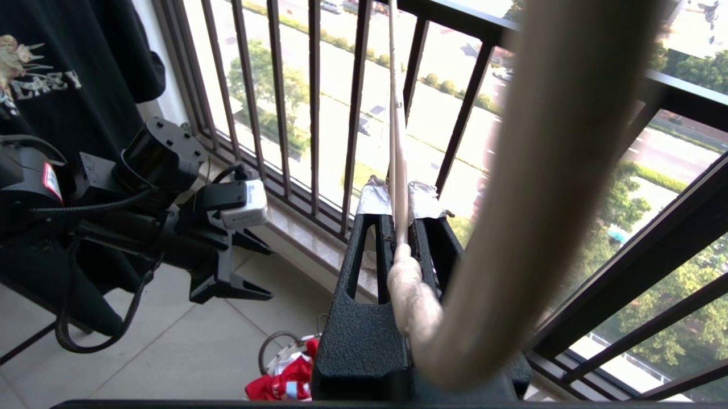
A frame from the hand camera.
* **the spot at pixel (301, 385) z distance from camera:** 0.81 m
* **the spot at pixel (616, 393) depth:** 0.92 m
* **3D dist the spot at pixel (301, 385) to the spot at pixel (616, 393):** 0.78 m
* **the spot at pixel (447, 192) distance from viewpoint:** 0.87 m
